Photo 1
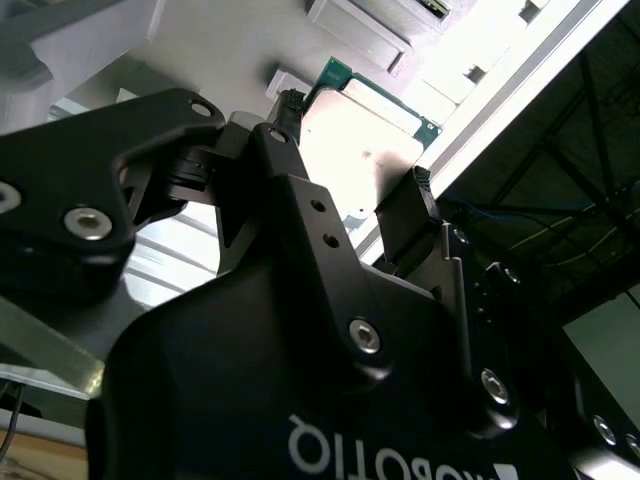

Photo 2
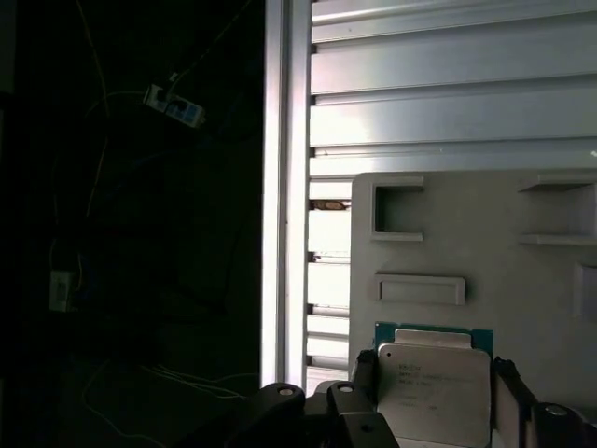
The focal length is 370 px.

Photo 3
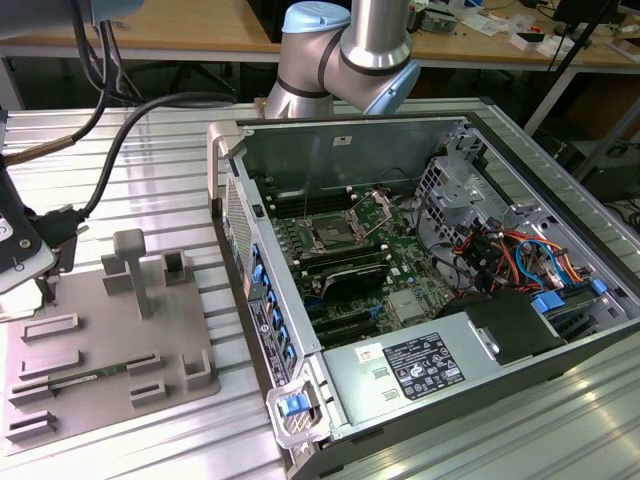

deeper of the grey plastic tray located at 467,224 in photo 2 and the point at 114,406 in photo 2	the point at 114,406 in photo 2
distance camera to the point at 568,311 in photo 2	223 mm
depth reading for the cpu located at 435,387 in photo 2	137 mm
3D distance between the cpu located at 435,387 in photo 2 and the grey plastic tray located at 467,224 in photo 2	131 mm
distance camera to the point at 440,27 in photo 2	245 mm
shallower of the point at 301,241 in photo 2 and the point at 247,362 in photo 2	the point at 301,241 in photo 2
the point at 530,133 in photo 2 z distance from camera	232 mm
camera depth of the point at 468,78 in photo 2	241 mm
